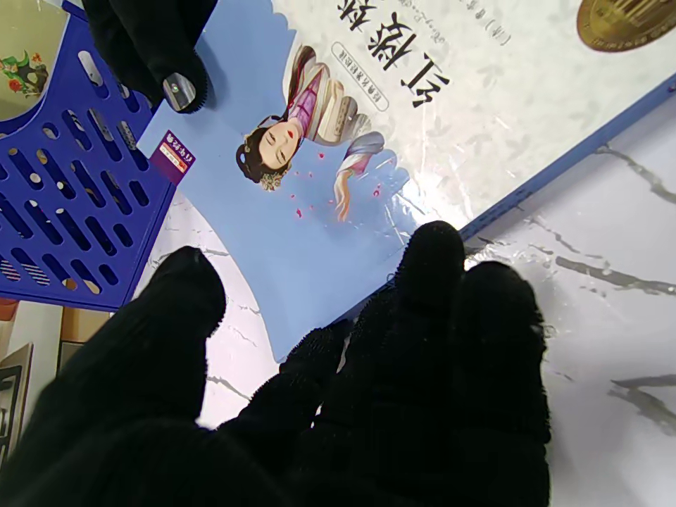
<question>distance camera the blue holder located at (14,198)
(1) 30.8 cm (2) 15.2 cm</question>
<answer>(1) 30.8 cm</answer>
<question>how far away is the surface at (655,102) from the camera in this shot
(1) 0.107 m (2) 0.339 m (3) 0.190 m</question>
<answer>(1) 0.107 m</answer>
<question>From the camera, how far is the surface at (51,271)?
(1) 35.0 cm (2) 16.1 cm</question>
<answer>(1) 35.0 cm</answer>
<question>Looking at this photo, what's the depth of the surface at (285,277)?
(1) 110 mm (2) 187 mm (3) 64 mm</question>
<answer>(2) 187 mm</answer>
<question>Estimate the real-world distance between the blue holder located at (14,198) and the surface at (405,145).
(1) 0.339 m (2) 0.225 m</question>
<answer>(1) 0.339 m</answer>
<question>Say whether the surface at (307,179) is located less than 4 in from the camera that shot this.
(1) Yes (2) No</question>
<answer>(2) No</answer>
